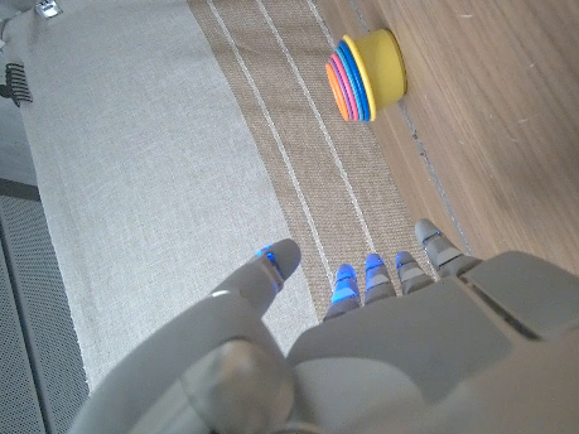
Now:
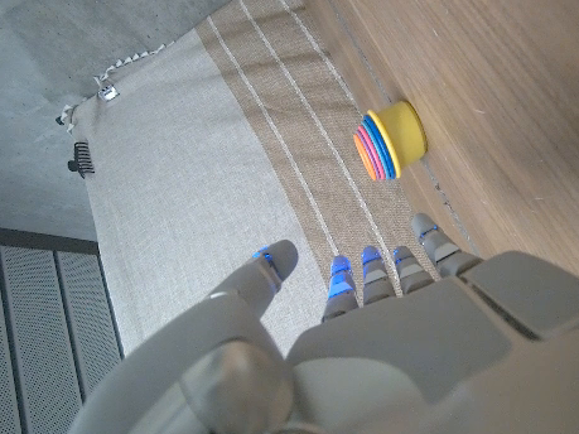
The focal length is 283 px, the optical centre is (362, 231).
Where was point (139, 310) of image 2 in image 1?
[87, 260]
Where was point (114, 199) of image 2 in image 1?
[56, 135]
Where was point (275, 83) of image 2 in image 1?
[249, 19]
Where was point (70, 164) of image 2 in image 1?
[0, 89]
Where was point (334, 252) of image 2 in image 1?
[306, 212]
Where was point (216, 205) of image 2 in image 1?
[177, 150]
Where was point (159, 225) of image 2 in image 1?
[111, 168]
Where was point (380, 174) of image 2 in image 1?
[353, 115]
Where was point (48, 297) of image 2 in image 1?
out of view
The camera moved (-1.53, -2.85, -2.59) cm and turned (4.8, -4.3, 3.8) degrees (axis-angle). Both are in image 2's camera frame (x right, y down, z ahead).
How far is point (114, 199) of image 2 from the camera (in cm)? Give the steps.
In image 1: (56, 135)
Lens distortion: small, but non-square pixels can throw off triangulation
Estimated depth ~ 81.0 cm
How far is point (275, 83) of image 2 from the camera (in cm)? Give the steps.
In image 1: (249, 19)
Lens distortion: small, but non-square pixels can throw off triangulation
Estimated depth ~ 79.3 cm
